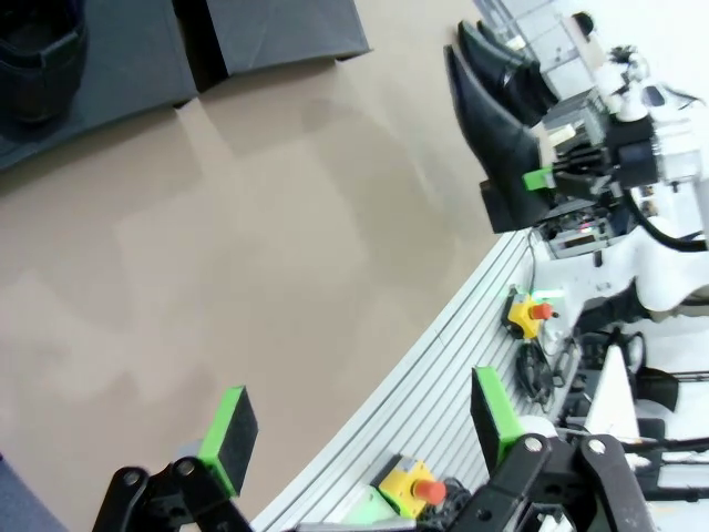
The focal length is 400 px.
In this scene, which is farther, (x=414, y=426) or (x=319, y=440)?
(x=414, y=426)

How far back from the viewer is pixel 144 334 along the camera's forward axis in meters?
0.303

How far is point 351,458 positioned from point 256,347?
305 millimetres

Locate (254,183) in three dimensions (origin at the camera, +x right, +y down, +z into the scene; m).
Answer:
(-0.103, -0.090, 0.394)

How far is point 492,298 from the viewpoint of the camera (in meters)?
0.866

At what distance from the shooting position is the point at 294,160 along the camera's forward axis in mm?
430

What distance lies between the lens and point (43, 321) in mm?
250

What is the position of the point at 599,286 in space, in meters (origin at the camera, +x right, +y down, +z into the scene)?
(0.573, 0.033, 0.830)

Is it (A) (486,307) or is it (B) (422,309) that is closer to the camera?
(B) (422,309)

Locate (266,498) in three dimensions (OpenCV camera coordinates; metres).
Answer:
(-0.086, 0.216, 0.339)

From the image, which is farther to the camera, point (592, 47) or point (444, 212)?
point (592, 47)

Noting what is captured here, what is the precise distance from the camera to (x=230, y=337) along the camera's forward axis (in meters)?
0.353

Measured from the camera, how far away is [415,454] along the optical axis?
0.649 m

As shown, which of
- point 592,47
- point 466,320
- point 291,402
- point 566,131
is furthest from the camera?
point 592,47

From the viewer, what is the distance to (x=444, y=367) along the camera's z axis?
2.395 feet

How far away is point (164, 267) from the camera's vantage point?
0.324m

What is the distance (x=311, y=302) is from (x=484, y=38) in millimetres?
765

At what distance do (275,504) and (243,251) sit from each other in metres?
0.352

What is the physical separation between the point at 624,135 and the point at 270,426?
0.485 metres

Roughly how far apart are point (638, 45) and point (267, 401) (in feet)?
12.246

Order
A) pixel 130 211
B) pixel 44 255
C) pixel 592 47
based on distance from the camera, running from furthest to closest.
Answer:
1. pixel 592 47
2. pixel 130 211
3. pixel 44 255

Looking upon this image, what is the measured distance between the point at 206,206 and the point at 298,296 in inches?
5.03

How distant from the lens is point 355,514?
0.548m
